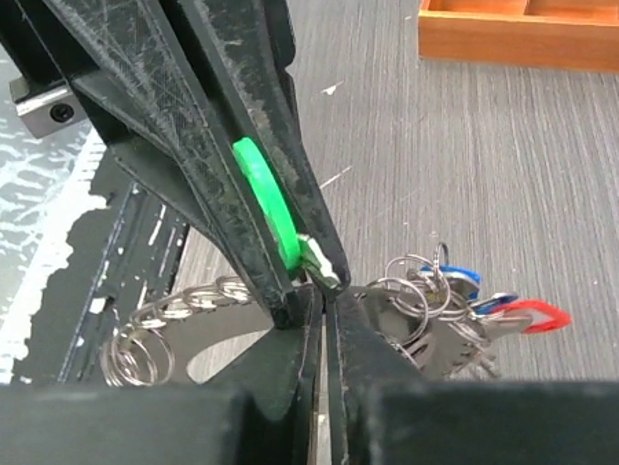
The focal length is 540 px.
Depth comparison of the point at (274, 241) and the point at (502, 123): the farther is the point at (502, 123).
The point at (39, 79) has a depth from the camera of 144 millimetres.
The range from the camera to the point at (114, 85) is 126 millimetres.
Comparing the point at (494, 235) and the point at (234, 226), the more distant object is the point at (494, 235).
